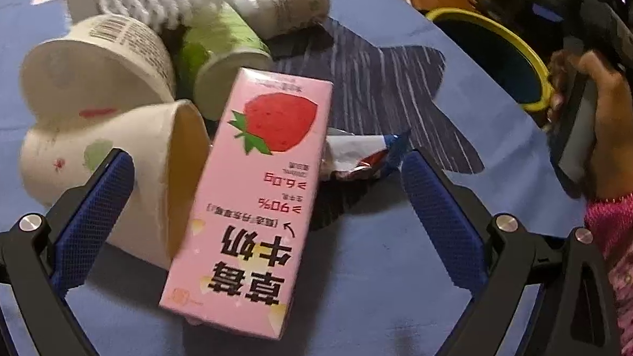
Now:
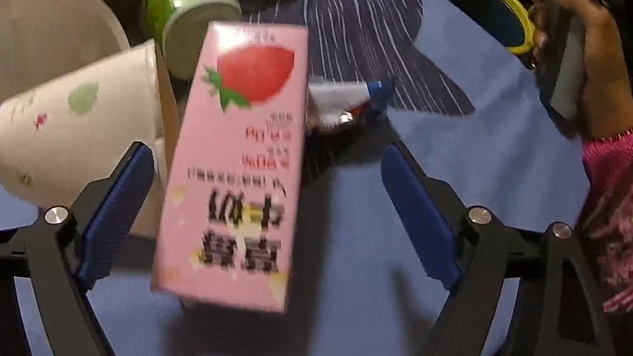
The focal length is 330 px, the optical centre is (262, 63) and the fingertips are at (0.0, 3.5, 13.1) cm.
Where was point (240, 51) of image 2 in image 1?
[266, 98]
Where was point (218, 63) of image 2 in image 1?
[245, 109]
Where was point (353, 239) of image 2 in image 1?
[356, 282]
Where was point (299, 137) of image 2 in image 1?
[313, 184]
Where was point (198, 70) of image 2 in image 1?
[225, 113]
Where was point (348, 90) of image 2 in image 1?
[365, 141]
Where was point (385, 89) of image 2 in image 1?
[400, 141]
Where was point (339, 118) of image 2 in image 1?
[355, 166]
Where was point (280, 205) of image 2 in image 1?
[288, 245]
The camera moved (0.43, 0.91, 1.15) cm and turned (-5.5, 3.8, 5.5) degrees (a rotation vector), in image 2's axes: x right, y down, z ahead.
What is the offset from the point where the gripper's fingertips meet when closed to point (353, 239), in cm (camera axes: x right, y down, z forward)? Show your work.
Match in image 1: (356, 282)
Lens distortion: too large to triangulate
Depth ≈ 14.0 cm
Right of the camera ≈ 4.4 cm
Down from the camera ≈ 8.6 cm
Offset = (right, down, depth) - fingertips = (4.4, 8.6, 14.0) - (0.0, 3.5, 13.1) = (4.4, 5.1, 0.9) cm
Between the fingers? no
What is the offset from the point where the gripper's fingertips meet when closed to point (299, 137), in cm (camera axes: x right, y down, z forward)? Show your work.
Match in image 1: (313, 184)
Lens distortion: too large to triangulate
Depth ≈ 12.0 cm
Right of the camera = (x - centre x) × depth / focal length = (299 - 262) × 12.0 / 330 = 1.3 cm
Down from the camera = (y - centre y) × depth / focal length = (137 - 63) × 12.0 / 330 = 2.7 cm
Offset = (right, down, depth) - fingertips = (1.3, 2.7, 12.0) - (0.0, 3.5, 13.1) = (1.3, -0.8, -1.1) cm
Between the fingers? yes
